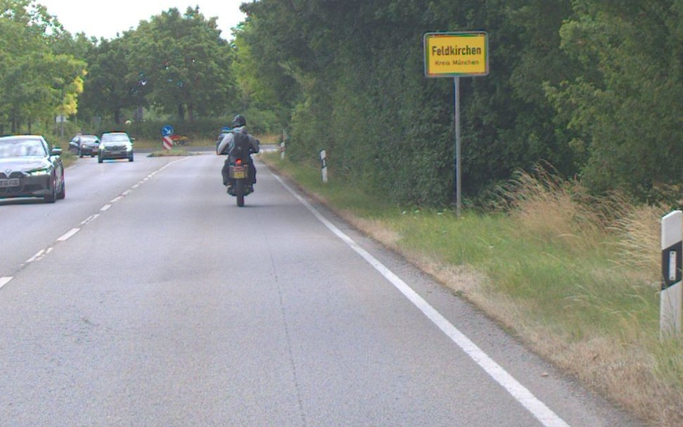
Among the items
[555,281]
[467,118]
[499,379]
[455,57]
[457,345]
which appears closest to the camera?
[499,379]

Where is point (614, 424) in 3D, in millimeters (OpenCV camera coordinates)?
(1382, 1064, 12244)

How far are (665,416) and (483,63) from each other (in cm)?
2461

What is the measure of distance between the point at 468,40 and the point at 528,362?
2175cm

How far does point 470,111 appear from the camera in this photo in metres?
39.2

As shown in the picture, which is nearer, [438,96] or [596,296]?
[596,296]

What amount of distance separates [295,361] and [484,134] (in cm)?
2338

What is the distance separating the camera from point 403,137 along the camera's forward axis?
1793 inches

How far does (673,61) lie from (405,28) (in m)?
22.7

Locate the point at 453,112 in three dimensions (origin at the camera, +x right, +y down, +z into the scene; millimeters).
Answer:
(1829, -1637, 39131)

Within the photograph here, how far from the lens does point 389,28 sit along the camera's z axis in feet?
144

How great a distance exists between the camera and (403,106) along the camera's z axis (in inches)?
1768

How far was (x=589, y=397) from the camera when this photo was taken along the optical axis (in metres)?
13.4

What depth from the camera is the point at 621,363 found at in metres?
14.6

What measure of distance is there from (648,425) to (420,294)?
364 inches

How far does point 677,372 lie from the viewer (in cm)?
1309

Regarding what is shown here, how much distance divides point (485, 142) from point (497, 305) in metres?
18.7

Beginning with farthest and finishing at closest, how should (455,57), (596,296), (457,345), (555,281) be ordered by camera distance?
1. (455,57)
2. (555,281)
3. (596,296)
4. (457,345)

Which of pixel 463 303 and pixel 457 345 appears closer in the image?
pixel 457 345

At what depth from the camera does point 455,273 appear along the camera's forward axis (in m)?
23.8

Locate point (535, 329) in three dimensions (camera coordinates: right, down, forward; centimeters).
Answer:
(140, 84, 1742)

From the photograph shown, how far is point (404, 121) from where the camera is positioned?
44674 mm

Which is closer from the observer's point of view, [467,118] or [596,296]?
[596,296]
